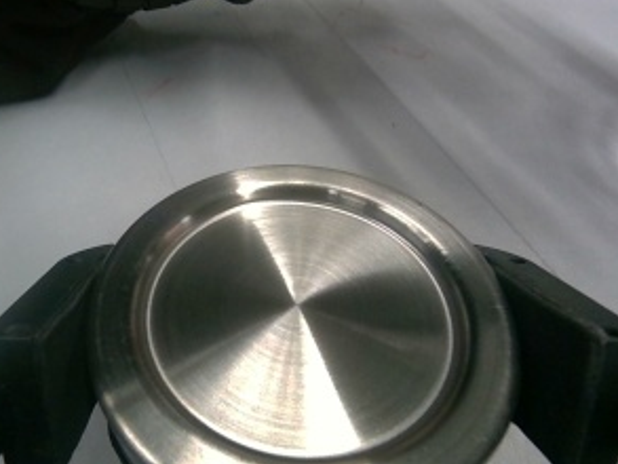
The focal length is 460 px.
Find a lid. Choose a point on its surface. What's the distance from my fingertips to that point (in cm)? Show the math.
Where the fingertips would meet: at (282, 273), depth ≈ 11.2 cm
Lid: at (304, 355), depth ≈ 7.0 cm
Forward = object depth − fingertip depth = 7.0 − 11.2 = -4.2 cm
Right of the fingertips ≈ 0.0 cm
Down from the fingertips ≈ 1.0 cm
Distance = √(forward² + right² + down²) = √((-4.2)² + 0.0² + 1.0²) = 4.3 cm
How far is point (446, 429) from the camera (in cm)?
6.4
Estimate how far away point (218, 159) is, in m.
0.16
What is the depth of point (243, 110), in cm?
17.3
